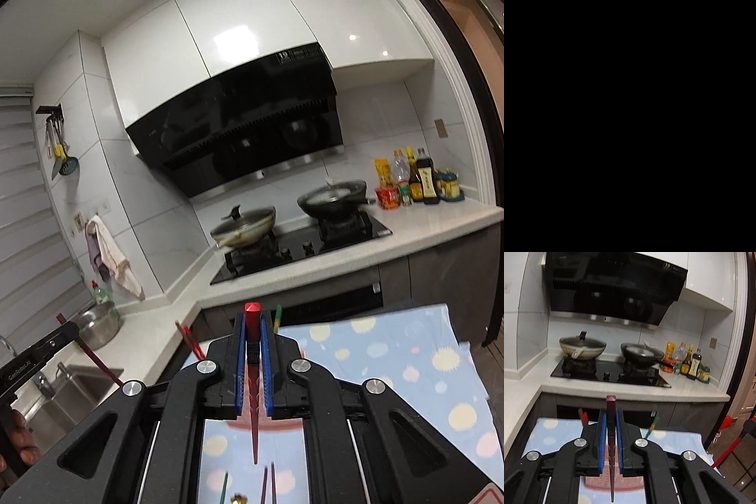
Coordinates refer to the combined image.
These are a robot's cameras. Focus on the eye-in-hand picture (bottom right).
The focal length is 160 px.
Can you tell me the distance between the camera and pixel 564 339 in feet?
3.114

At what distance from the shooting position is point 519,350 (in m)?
0.646

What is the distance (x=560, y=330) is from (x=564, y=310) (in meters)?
0.195

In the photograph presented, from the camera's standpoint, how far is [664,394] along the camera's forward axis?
2.940ft

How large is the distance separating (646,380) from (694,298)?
2.587 feet

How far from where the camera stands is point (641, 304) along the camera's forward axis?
1086 millimetres

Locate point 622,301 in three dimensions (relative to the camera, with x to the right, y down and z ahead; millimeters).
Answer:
(-43, -563, 1053)

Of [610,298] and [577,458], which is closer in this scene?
[577,458]

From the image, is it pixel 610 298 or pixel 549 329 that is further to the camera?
pixel 549 329

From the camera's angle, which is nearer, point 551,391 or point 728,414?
point 551,391

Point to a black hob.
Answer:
(611,372)

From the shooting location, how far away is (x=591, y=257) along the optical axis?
2.226ft

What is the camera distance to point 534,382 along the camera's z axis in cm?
69.3

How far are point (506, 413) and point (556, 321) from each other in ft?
3.071

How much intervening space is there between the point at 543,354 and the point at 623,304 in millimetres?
728

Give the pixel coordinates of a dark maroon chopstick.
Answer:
(611, 450)

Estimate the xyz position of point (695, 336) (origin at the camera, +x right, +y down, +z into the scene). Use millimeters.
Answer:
(685, -409, 1464)

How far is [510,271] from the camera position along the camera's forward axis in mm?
453

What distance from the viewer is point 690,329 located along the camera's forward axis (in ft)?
4.664

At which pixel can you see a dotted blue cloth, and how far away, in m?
(550, 433), 0.495 m
